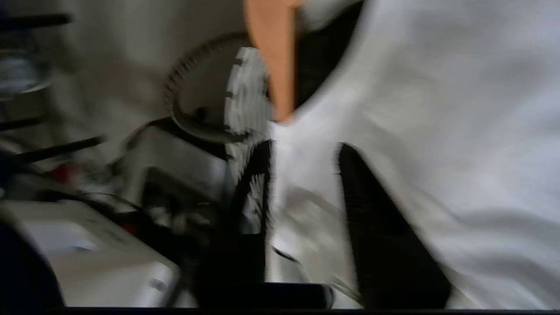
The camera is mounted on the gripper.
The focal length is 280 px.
**How far is the white garment @ x=416, y=131 from me, looking through this camera in cm? Roughly is fine.**
25 centimeters or so.

**What's the range from the camera to point x=166, y=47 in cm? Roughly is fine.**
74 centimeters, roughly.

**Find the distance between point x=534, y=281 and the camera. Answer in cm. Roughly is fine.**
Estimated at 24 centimeters.

**How far into the scene is point x=431, y=204, counting from the camera in cm? Roughly is fine.**
Depth: 26 centimeters.

**Tell me the distance from the camera to point x=351, y=93. Answer in cm. Roughly is fine.**
The depth is 26 centimeters.

